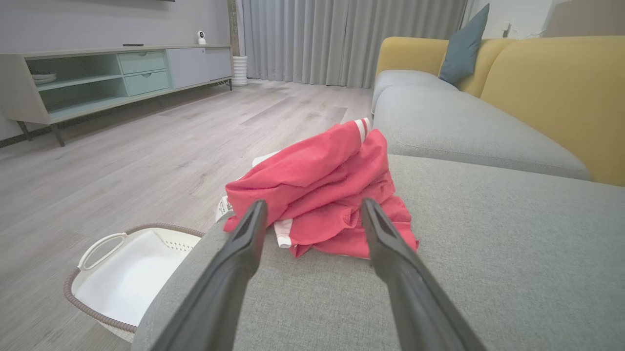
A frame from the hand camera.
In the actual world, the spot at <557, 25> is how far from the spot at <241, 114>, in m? 2.2
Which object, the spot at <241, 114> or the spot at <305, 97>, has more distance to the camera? spot at <305, 97>
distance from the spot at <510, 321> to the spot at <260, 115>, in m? 2.1
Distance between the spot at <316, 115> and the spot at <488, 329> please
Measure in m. 2.1
